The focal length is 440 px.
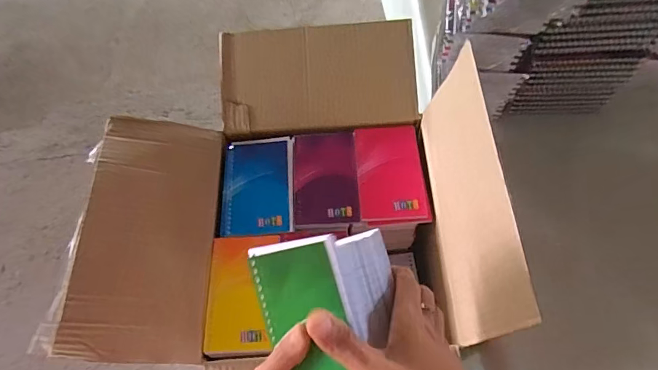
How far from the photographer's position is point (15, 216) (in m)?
1.389

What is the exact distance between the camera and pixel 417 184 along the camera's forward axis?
553mm

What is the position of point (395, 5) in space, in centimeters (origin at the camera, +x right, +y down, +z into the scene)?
(13.1, -35.5, 87.0)

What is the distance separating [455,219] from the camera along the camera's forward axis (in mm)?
482

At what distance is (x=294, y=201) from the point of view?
550mm

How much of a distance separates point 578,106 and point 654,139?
111 millimetres

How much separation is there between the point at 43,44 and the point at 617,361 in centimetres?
196.1

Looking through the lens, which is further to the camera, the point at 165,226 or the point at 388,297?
the point at 165,226

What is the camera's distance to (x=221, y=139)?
0.593 meters

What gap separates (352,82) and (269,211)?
21.2 cm

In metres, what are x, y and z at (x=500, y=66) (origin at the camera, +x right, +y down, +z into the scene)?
(0.203, -0.140, 0.519)

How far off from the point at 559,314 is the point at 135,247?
0.480 meters

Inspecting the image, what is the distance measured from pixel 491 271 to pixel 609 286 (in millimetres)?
199

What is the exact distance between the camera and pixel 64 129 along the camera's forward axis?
1.534m

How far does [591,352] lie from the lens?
481mm

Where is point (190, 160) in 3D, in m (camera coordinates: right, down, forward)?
(-0.167, -0.029, 0.531)

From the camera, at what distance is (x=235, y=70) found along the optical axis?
592 mm

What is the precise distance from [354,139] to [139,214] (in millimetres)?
279

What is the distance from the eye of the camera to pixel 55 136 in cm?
151.7

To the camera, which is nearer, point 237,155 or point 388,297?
point 388,297

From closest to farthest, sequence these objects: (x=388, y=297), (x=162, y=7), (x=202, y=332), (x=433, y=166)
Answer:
1. (x=388, y=297)
2. (x=202, y=332)
3. (x=433, y=166)
4. (x=162, y=7)

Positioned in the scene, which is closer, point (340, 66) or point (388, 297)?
point (388, 297)

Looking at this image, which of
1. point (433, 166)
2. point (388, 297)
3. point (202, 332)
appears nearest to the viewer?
point (388, 297)
